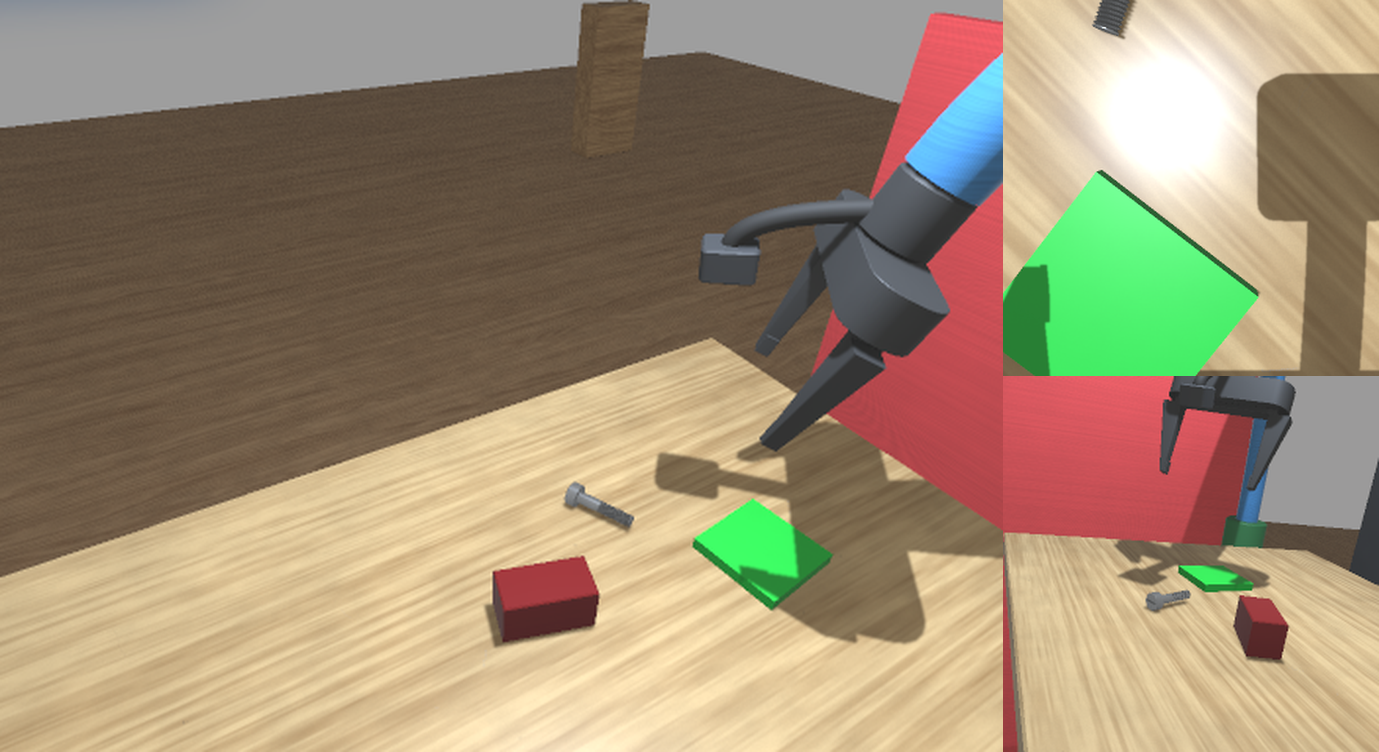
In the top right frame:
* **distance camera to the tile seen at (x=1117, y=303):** 206 mm
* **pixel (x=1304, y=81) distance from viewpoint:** 204 mm
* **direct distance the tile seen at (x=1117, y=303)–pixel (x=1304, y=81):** 105 mm
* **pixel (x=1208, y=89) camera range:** 206 mm
